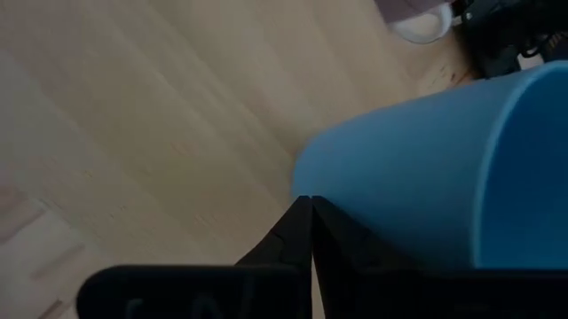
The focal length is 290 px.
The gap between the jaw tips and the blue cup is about 5cm.
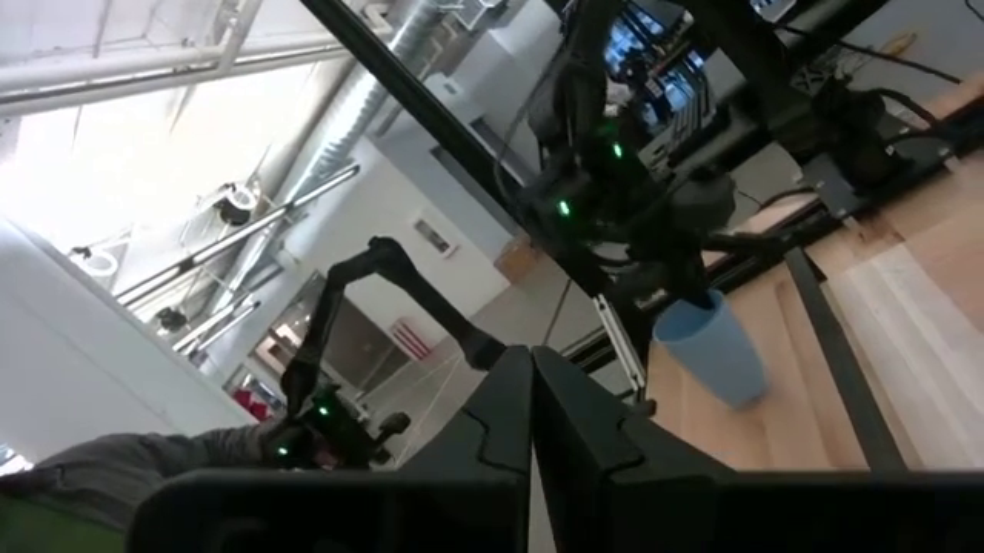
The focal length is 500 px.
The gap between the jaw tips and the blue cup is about 44cm.
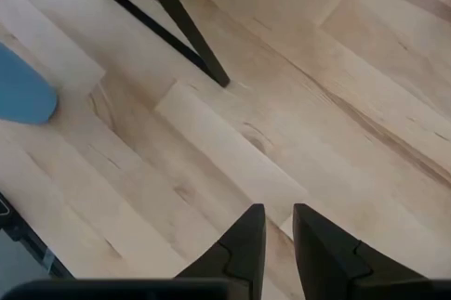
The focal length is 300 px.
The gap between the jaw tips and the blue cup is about 32cm.
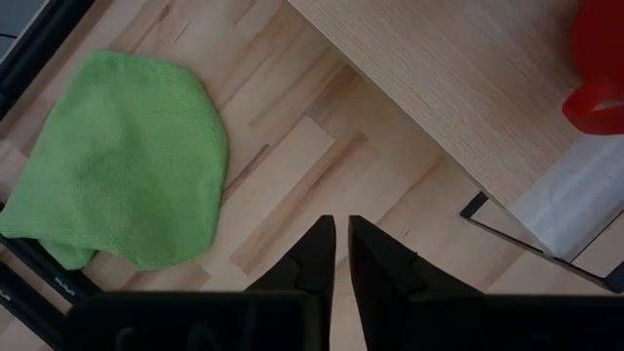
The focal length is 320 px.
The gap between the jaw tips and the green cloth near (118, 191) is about 29cm.
